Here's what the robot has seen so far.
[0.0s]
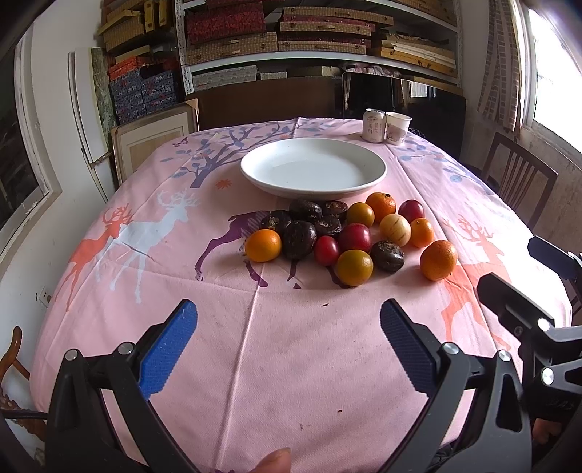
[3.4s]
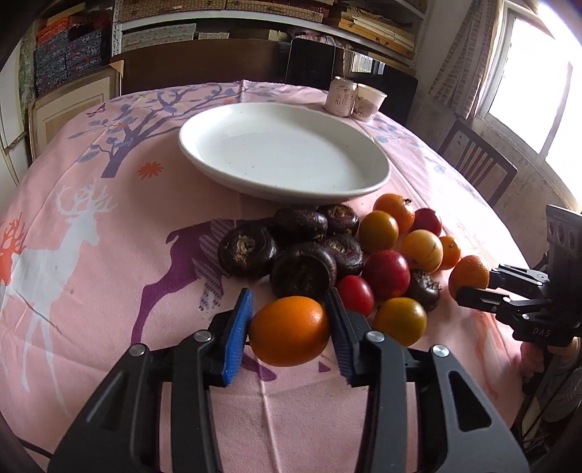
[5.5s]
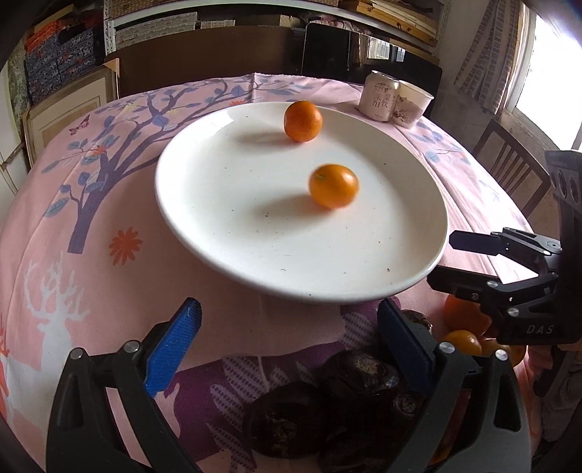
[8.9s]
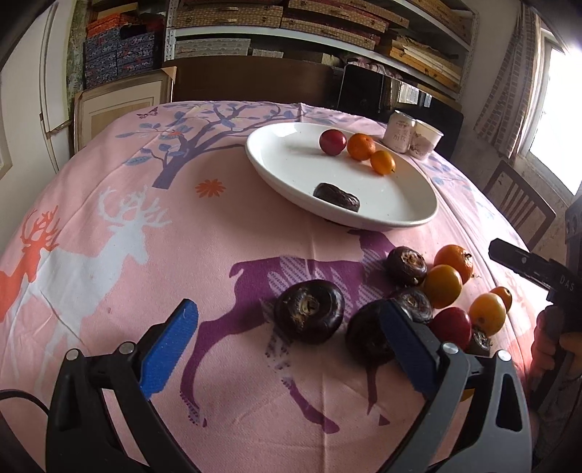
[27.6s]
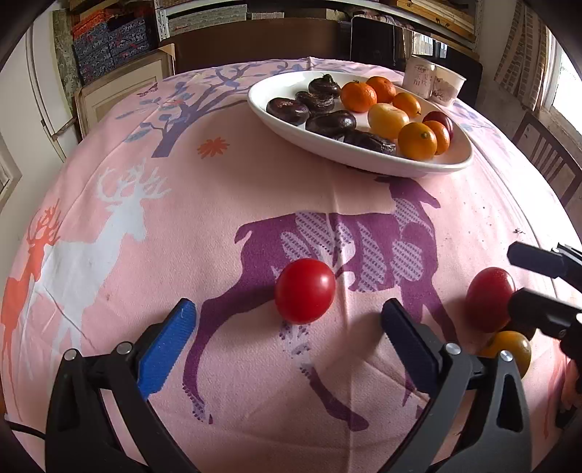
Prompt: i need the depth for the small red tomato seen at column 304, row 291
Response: Close to 0.093 m.

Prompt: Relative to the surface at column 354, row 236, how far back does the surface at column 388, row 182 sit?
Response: 0.030 m farther.

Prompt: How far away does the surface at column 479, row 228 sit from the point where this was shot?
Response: Roughly 0.144 m from the viewpoint.

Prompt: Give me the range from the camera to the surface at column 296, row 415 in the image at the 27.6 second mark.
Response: I'd estimate 0.080 m.

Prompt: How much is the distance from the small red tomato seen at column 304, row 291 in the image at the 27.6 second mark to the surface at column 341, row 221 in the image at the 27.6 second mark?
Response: The distance is about 0.067 m.

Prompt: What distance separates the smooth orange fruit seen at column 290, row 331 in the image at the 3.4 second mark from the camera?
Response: I'd say 0.091 m.

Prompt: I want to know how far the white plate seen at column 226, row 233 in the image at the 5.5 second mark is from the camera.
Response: 0.148 m from the camera.

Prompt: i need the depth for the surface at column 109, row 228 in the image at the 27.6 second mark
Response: Its depth is about 0.137 m.

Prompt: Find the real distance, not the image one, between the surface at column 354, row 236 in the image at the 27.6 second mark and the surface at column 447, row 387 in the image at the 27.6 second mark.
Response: Around 0.106 m, point to point.

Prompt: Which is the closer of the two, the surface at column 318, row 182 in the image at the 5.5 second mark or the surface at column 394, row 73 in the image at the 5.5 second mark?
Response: It looks like the surface at column 318, row 182 in the image at the 5.5 second mark is nearer.

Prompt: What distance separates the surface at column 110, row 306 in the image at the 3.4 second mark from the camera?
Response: Looks like 0.116 m.

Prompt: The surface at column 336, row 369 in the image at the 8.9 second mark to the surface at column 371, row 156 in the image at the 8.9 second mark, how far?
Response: Best guess: 0.291 m.

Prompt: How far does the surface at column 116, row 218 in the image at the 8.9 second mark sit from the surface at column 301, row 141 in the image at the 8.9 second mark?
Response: It comes to 0.277 m.

